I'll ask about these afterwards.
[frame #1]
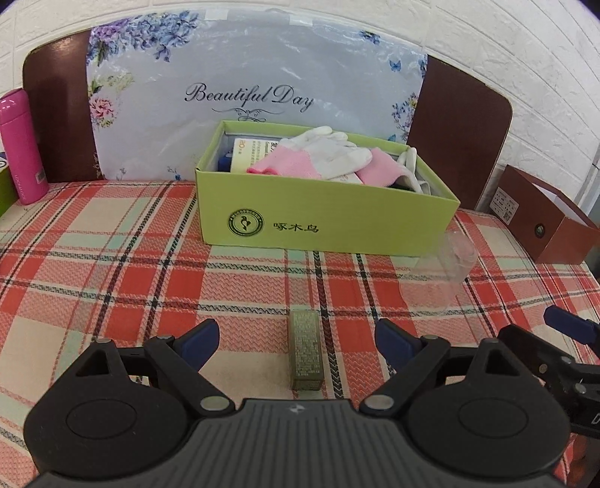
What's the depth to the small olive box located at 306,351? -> 19.6 centimeters.
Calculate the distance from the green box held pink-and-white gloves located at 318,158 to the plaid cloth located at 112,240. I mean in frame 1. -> 25.3 centimeters.
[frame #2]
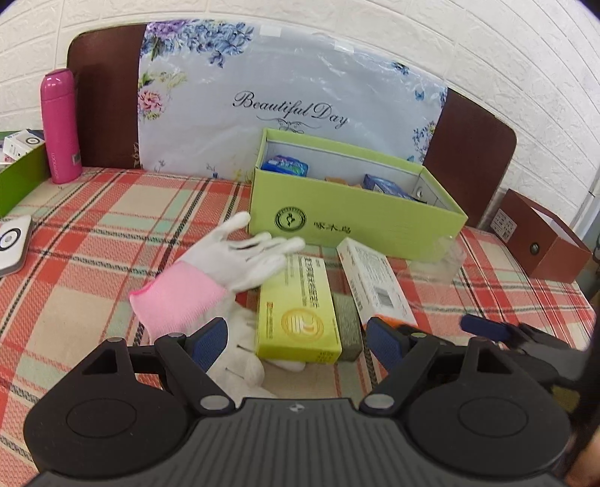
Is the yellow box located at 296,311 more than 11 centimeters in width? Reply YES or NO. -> NO.
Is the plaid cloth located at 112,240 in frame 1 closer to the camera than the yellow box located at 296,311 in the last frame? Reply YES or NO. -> NO.
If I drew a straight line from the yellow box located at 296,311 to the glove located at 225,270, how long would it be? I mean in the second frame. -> 7.9 centimeters.
